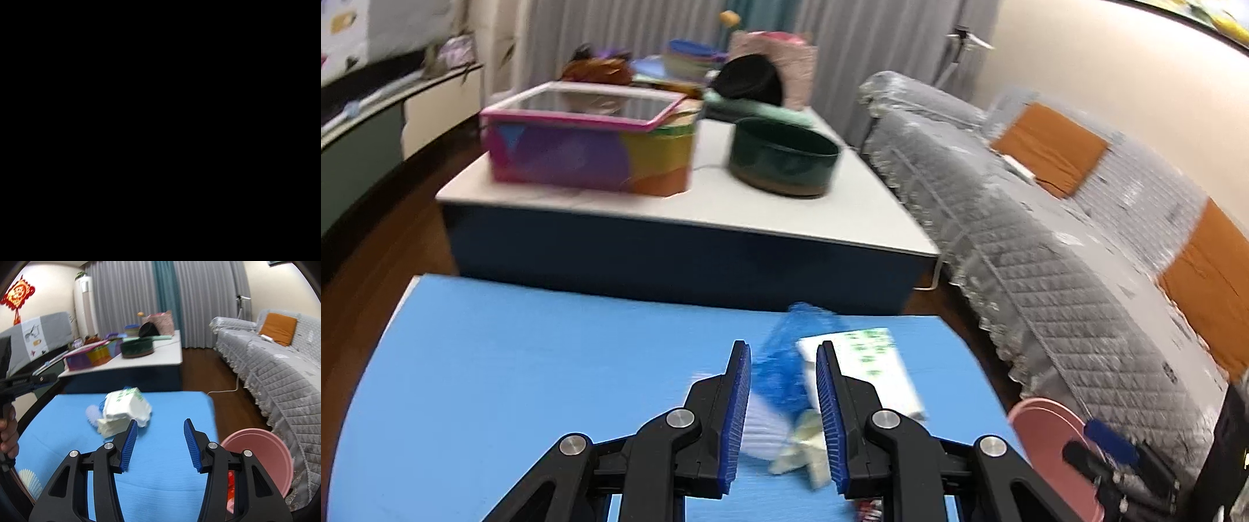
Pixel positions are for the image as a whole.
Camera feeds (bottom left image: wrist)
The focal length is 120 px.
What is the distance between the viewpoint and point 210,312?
1.662 metres

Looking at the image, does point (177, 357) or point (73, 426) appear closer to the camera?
point (73, 426)

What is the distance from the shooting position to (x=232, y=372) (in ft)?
3.845

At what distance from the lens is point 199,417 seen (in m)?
0.302

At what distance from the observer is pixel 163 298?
5.345 ft

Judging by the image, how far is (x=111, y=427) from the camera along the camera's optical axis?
26.6 cm

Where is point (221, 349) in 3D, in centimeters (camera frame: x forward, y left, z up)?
(131.8, -74.7, 52.4)

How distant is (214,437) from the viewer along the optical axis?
24.4 centimetres

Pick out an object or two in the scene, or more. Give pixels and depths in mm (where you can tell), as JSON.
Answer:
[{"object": "pink bin", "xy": [258, 454]}, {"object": "white cable", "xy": [224, 391]}, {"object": "white ribbed paper liner", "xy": [92, 413], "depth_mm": 305}, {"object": "grey-covered sofa", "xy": [280, 373]}]

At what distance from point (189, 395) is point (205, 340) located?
198.7cm

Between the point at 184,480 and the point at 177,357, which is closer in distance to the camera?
the point at 184,480

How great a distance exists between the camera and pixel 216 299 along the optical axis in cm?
151.3

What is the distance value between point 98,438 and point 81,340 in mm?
1974

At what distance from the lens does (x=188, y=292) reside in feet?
5.005

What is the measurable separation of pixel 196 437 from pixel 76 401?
519mm

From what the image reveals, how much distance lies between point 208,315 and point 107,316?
187.3 cm

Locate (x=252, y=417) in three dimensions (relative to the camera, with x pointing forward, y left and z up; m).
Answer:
(0.632, -0.601, -0.162)

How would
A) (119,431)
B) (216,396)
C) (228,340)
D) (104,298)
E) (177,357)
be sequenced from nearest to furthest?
1. (119,431)
2. (177,357)
3. (216,396)
4. (228,340)
5. (104,298)
